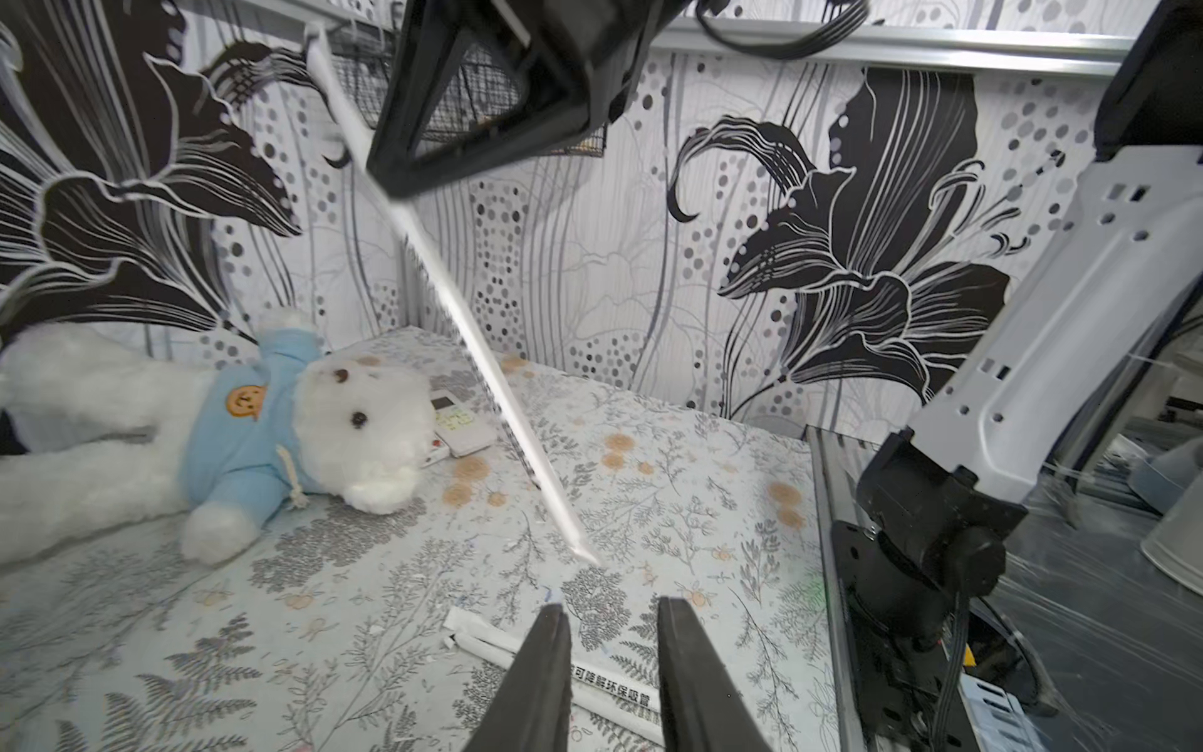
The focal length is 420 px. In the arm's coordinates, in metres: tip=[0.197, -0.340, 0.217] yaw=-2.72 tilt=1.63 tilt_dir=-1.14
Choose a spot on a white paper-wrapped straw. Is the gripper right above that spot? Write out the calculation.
White paper-wrapped straw: pixel (616, 687)
Where the gripper would land: below the picture
Offset right in the picture ≈ 0.037 m
Offset up in the picture ≈ 0.119 m
Picture right, in the arm's axes = (cos(yaw), sin(yaw)) = (cos(-2.72), sin(-2.72)) = (-0.912, -0.409)
Picture up, in the arm's axes = (-sin(yaw), cos(yaw)) = (0.409, -0.912)
Move = offset right × picture right + offset up × picture up = 0.037 × (-0.912, -0.409) + 0.119 × (0.409, -0.912) = (0.015, -0.124) m
New position = tip + move = (0.197, -0.340) + (0.015, -0.124) = (0.212, -0.464) m
Length of the move = √(0.015² + (-0.124)²) = 0.125 m
Lined up (within 0.02 m)? 0.125 ≥ 0.02, so no
